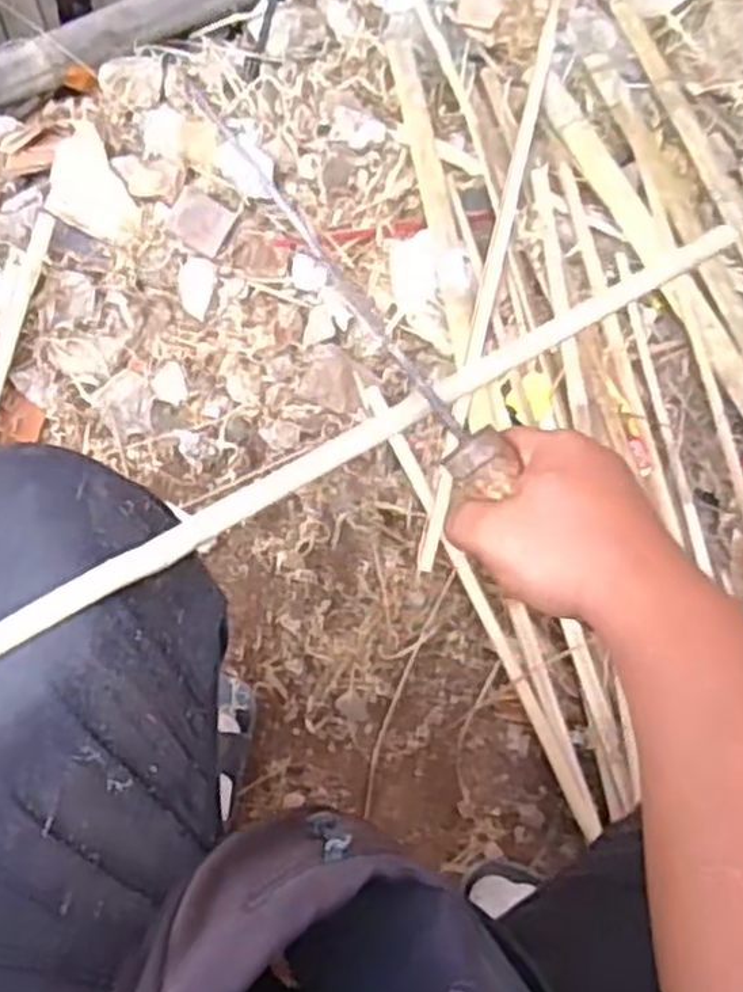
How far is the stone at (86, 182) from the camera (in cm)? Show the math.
Endpoints: (65, 136), (122, 243)
Physical span ≈ 11.0 cm
Span in pixels = √((122 − 65)² + (243 − 136)²) = 121 px
Focal length ≈ 940 px
Distance from the camera = focal length × physical span / span in pixels = 940 × 11.0 / 121 = 85.5 cm
